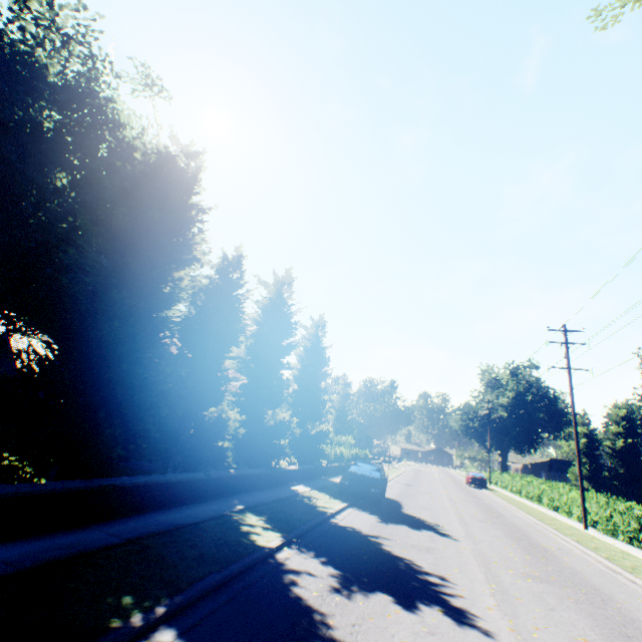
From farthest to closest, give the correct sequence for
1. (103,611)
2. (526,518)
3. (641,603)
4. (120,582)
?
(526,518)
(641,603)
(120,582)
(103,611)

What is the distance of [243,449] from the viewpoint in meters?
14.1

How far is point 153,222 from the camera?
8.49 m

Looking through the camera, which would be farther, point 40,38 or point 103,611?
point 40,38

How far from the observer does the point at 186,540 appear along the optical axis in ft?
21.0

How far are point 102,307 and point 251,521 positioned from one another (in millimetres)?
6571

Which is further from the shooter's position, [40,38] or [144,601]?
[40,38]

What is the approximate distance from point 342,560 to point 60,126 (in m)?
14.0

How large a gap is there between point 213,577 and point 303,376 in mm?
17048

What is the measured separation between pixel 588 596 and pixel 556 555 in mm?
4237

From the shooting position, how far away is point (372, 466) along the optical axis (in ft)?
53.1

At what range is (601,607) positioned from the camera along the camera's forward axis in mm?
6891

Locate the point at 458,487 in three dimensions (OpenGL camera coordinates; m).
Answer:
(14.35, -17.28, -33.41)

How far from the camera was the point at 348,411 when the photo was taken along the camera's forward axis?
64750 mm

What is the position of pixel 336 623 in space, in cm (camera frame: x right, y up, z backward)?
(22, -431, -458)

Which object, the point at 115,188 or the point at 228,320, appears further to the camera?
the point at 228,320

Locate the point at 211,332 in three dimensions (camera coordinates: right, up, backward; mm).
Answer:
(-4026, -423, -11766)

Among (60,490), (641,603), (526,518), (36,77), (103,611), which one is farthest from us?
(526,518)

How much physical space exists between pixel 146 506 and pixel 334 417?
193ft

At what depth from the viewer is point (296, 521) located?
919cm

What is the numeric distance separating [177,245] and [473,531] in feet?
48.8

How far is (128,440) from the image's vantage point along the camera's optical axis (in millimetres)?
7988

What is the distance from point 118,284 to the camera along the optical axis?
28.0 feet
